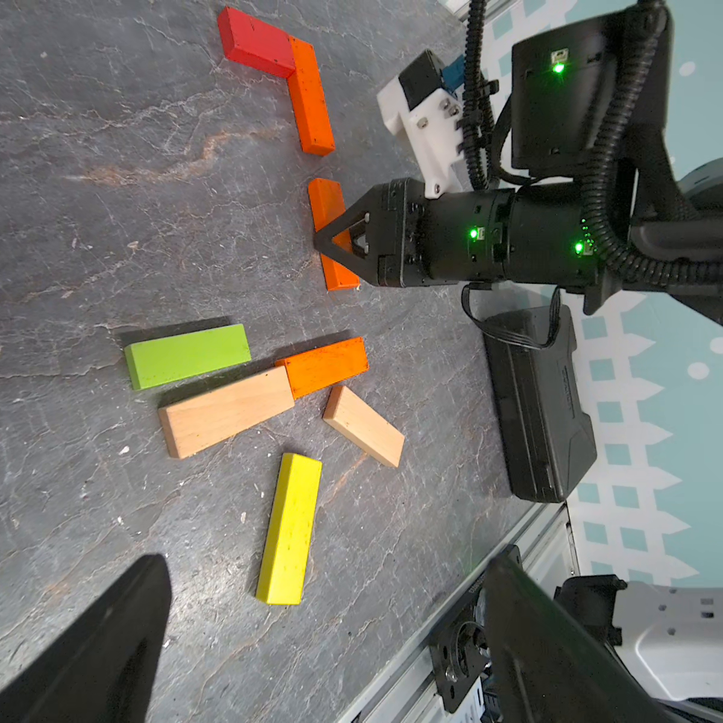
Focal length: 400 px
Question: Hand frame: the red block at (255, 43)'s up/down offset from the tool axis?
A. 15 cm down B. 15 cm up
Answer: B.

Question: How far away is the yellow block at (296, 498) from the hand's fingertips?
A. 4 cm B. 19 cm C. 11 cm D. 7 cm
Answer: B.

Question: In gripper-forward terms, how far away is the red block at (255, 43) from the tips?
A. 20 cm B. 32 cm
Answer: B.

Question: How far apart sideways are the gripper tips and the red block at (255, 43), and in what direction?
A. 5 cm left B. 5 cm right
Answer: A.

Question: Is the green block at (167, 359) at a distance of less than 10 cm from the tips of the gripper fingers?
A. Yes B. No
Answer: B.

Question: Would moving the gripper 38 cm in its pointing direction leave it still before the orange block at (320, 367)?
A. No B. Yes
Answer: A.

Question: Are the gripper and the orange block at (320, 367) aligned to within 3 cm?
A. No B. Yes
Answer: A.

